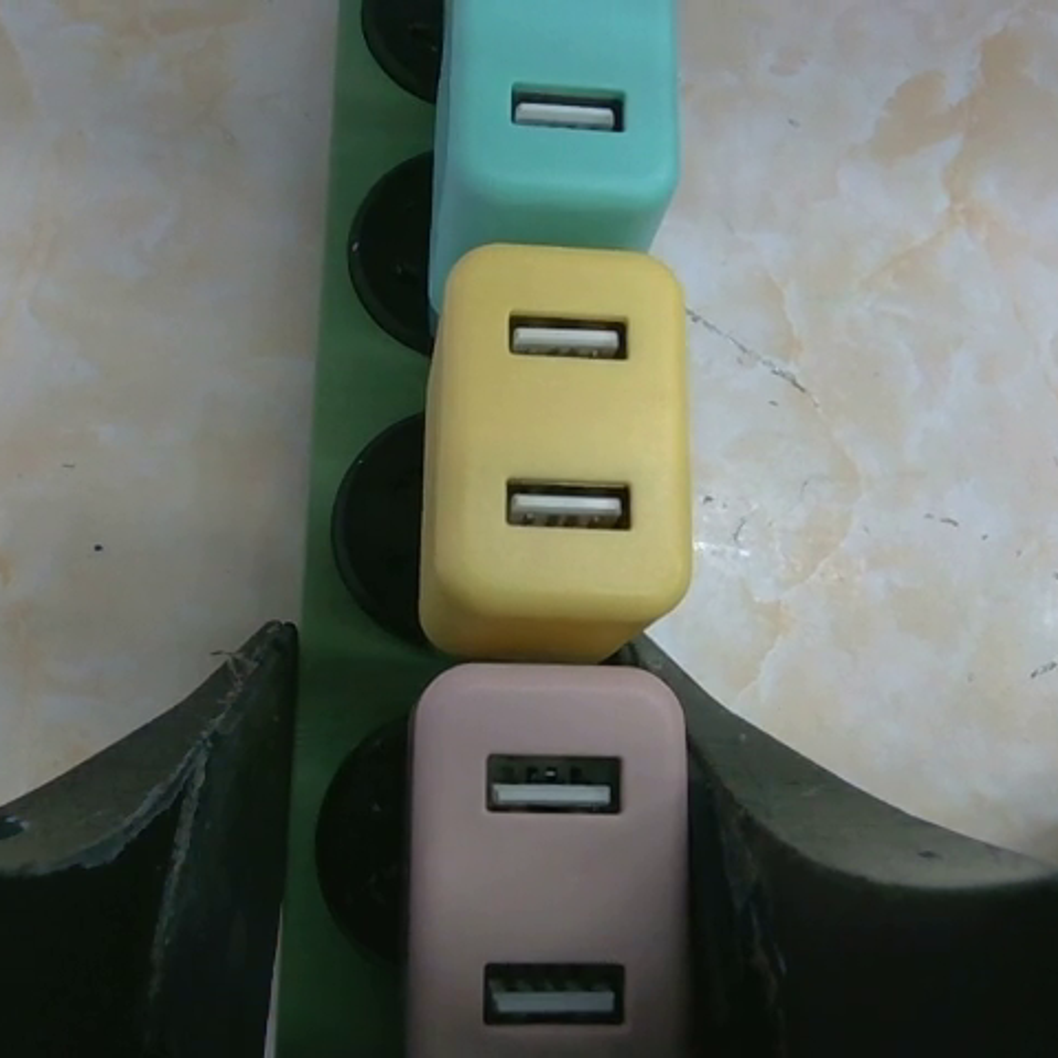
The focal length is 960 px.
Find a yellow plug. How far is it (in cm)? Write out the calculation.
Pixel: (558, 435)
Endpoints: (425, 449), (689, 459)
Size in pixels = sqrt((689 - 425)^2 + (459 - 449)^2) = 264 px
Actual size: about 2.6 cm
Distance = focal length * actual size / size in pixels = 960 * 2.6 / 264 = 9.5 cm
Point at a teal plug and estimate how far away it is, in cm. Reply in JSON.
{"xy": [558, 67], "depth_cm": 10.3}
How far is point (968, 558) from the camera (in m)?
0.182
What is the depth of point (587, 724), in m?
0.091
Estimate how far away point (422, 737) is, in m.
0.091
